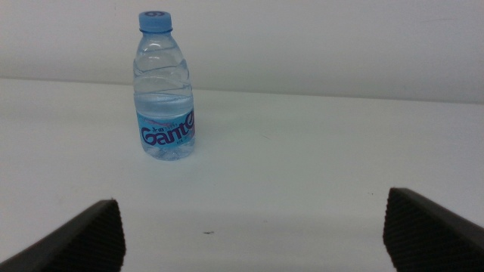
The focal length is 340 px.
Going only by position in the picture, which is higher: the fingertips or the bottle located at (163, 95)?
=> In the picture, the bottle located at (163, 95) appears higher than the fingertips.
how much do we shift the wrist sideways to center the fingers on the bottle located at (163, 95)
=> Just about 9.0 cm left.
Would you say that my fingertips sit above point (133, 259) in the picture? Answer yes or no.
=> Yes.
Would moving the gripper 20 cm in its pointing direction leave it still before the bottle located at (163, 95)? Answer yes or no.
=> Yes.
